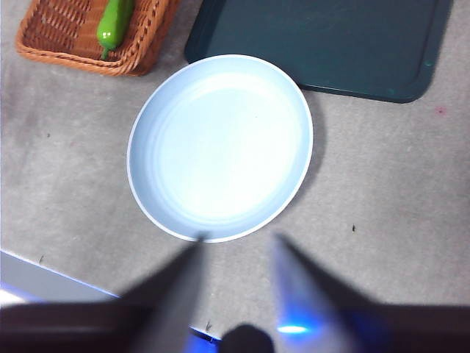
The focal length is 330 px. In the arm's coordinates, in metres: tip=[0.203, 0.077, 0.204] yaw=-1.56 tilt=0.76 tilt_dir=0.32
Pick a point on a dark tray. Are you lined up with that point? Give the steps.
Dark tray: pixel (323, 44)
Spot straight below the gripper: (298, 279)
Offset right in the image: about 0.040 m
Offset up in the image: about 0.237 m
Image right, in the arm's axes = (cos(yaw), sin(yaw)) = (cos(-1.56), sin(-1.56)) = (0.011, -1.000)
Image up, in the arm's axes = (-sin(yaw), cos(yaw)) = (1.000, 0.011)
Move = offset right * image right + offset up * image up = 0.040 * (0.011, -1.000) + 0.237 * (1.000, 0.011) = (0.237, -0.037) m
New position = tip + move = (0.203, 0.077) + (0.237, -0.037) = (0.440, 0.040) m
Length of the move = sqrt(0.237^2 + (-0.037)^2) = 0.240 m
Lined up (within 0.02 m)? 0.240 >= 0.02, so no
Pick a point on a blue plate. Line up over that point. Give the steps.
Blue plate: pixel (221, 147)
Spot straight below the gripper: (298, 279)
Offset right in the image: about -0.076 m
Offset up in the image: about 0.136 m
Image right, in the arm's axes = (cos(yaw), sin(yaw)) = (cos(-1.56), sin(-1.56)) = (0.011, -1.000)
Image up, in the arm's axes = (-sin(yaw), cos(yaw)) = (1.000, 0.011)
Move = offset right * image right + offset up * image up = -0.076 * (0.011, -1.000) + 0.136 * (1.000, 0.011) = (0.135, 0.077) m
New position = tip + move = (0.203, 0.077) + (0.135, 0.077) = (0.338, 0.154) m
Length of the move = sqrt(0.135^2 + 0.077^2) = 0.155 m
Lined up before the move (within 0.02 m)? 0.155 >= 0.02, so no
